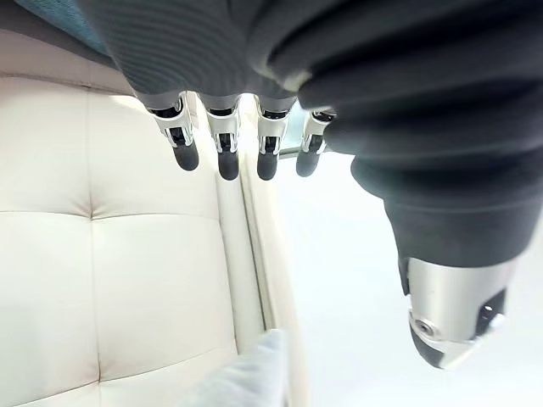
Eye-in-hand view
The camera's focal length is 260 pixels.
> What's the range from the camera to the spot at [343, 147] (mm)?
It's 68 millimeters away.
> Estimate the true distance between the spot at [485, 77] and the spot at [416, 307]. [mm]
It comes to 63 millimeters.
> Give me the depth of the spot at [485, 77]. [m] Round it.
Somewhere near 0.04 meters.
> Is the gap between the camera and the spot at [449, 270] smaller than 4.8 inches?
Yep.
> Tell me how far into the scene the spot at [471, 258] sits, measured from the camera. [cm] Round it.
It's roughly 6 centimeters from the lens.
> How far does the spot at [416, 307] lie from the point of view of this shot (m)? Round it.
Looks like 0.08 meters.
